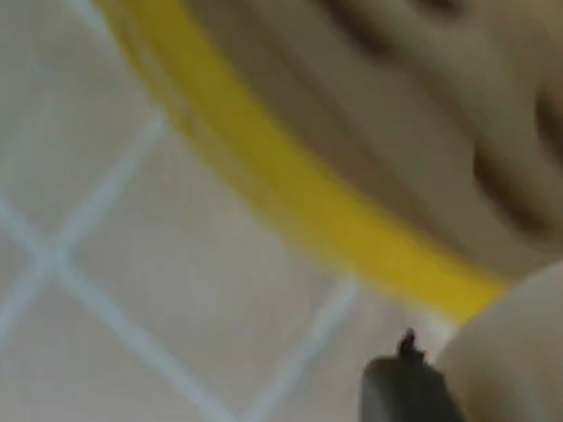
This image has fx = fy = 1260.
Operator: In the actual world, point (11,34) is how far from point (442,403)?
Robot: 6.5 inches
Operator: I need to know which of point (11,34) and point (259,149) is farther from the camera.
Robot: point (11,34)
Operator: depth from camera for point (538,401)
Robot: 4.5 inches
Operator: Judge whether point (282,306) lies more than 25 inches away from the camera.
Robot: nope
Operator: Does point (442,403) lie beyond 1.8 inches of the camera?
Robot: yep
